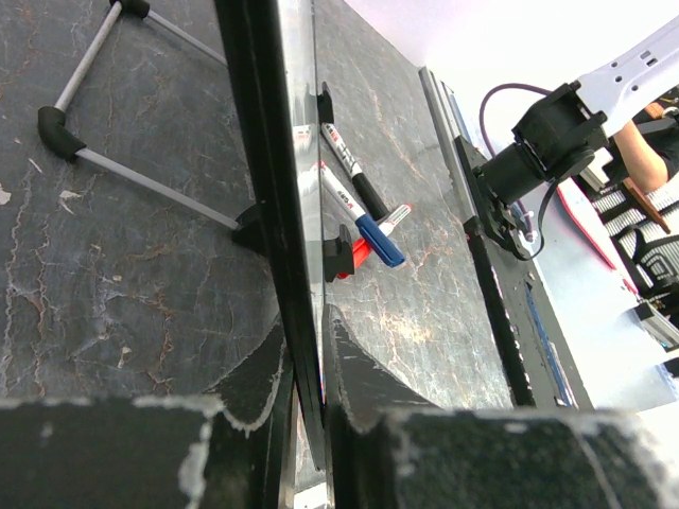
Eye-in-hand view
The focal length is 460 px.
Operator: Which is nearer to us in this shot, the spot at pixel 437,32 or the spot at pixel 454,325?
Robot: The spot at pixel 454,325
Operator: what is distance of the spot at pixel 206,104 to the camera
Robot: 29.2 centimeters
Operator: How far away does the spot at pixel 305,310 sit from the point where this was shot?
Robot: 8.2 centimeters
